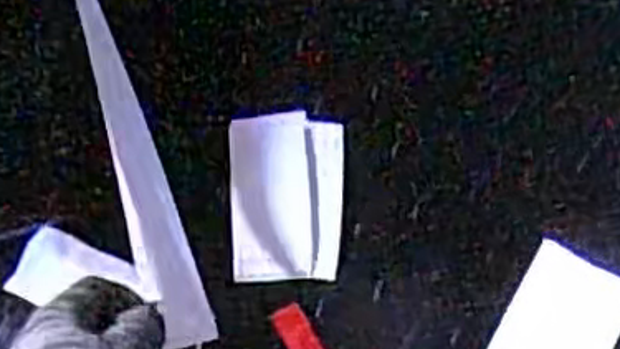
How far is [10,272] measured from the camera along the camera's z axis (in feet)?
2.28

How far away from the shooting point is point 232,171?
726 millimetres

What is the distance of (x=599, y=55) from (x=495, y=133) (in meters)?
0.11

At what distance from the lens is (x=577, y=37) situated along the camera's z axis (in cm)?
93.2

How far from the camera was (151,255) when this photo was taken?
656mm

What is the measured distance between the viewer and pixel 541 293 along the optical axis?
560mm

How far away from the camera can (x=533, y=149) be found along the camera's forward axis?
95.9 centimetres

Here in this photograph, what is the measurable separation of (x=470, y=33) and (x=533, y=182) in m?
0.15

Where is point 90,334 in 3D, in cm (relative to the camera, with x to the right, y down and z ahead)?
(-11.3, 8.2, 55.5)

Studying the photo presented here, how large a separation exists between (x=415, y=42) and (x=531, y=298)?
370 millimetres

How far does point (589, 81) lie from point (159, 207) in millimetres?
446

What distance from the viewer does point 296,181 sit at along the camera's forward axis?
73.4 centimetres

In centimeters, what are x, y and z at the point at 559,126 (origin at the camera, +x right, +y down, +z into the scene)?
(21.7, -4.2, 95.7)

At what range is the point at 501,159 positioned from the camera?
95.8 centimetres

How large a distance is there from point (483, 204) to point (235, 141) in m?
0.30

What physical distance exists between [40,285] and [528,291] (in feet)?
1.02

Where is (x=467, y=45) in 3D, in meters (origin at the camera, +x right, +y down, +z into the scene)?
(0.131, -0.108, 0.917)

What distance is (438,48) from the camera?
0.91 m
